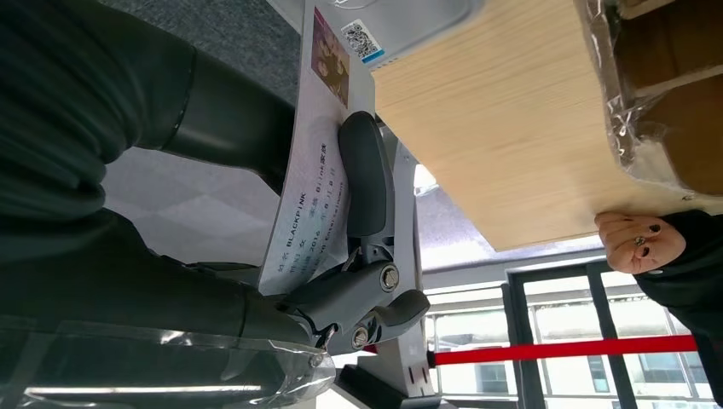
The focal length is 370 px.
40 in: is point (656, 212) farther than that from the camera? no
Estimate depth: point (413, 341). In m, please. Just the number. 1.343
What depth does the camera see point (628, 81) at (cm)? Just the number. 9.5
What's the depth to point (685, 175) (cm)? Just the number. 10.8
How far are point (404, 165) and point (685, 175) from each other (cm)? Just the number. 147.2
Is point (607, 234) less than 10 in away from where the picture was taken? no
